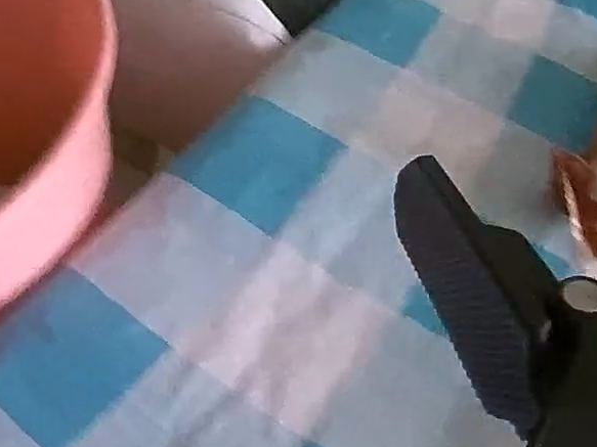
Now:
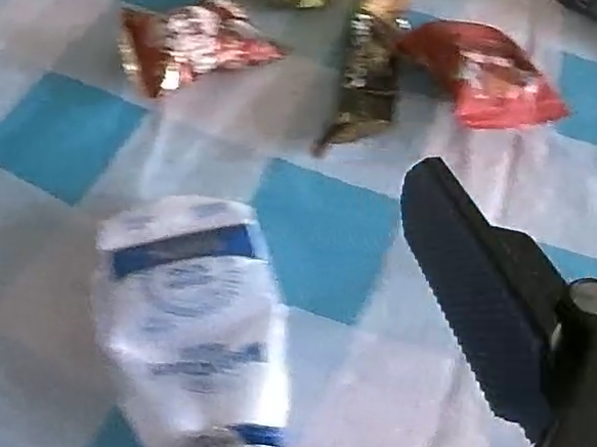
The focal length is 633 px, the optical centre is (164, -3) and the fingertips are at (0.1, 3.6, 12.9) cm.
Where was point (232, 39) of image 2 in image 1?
out of view
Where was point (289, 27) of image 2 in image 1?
out of view
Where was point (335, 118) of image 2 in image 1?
out of view
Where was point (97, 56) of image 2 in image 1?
[516, 195]
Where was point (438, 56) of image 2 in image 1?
out of view
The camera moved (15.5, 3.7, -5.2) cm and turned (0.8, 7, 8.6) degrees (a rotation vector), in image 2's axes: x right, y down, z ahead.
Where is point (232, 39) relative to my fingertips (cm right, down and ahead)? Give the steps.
In image 1: out of view, so can't triangulate
Estimated depth ~ 27.1 cm
Right of the camera = (x - centre x) * depth / focal length = (232 - 164) * 27.1 / 633 = 2.9 cm
Down from the camera = (y - centre y) * depth / focal length = (39 - (-3)) * 27.1 / 633 = 1.8 cm
Offset = (right, down, depth) - fingertips = (2.9, 1.8, 27.1) - (0.1, 3.6, 12.9) = (2.8, -1.8, 14.2) cm
Would the fingertips close on that exact spot? no
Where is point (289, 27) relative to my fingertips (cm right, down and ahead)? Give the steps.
In image 1: out of view, so can't triangulate
Estimated depth ~ 29.8 cm
Right of the camera = (x - centre x) * depth / focal length = (289 - 164) * 29.8 / 633 = 5.9 cm
Down from the camera = (y - centre y) * depth / focal length = (27 - (-3)) * 29.8 / 633 = 1.4 cm
Offset = (right, down, depth) - fingertips = (5.9, 1.4, 29.8) - (0.1, 3.6, 12.9) = (5.8, -2.2, 16.9) cm
Would the fingertips close on that exact spot? no
